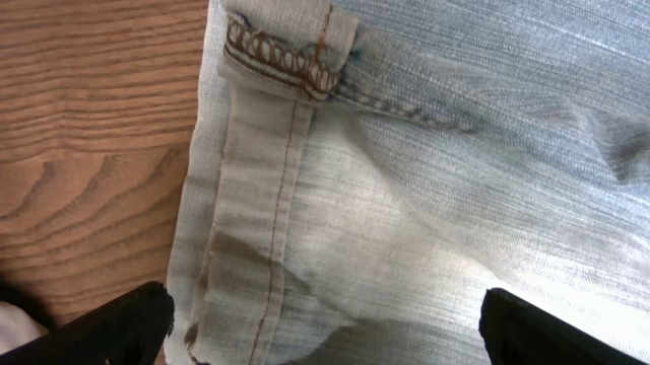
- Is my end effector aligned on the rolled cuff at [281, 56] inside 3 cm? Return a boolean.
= False
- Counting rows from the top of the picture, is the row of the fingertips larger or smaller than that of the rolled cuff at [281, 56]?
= Larger
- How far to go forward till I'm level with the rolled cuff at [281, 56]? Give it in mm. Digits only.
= 76
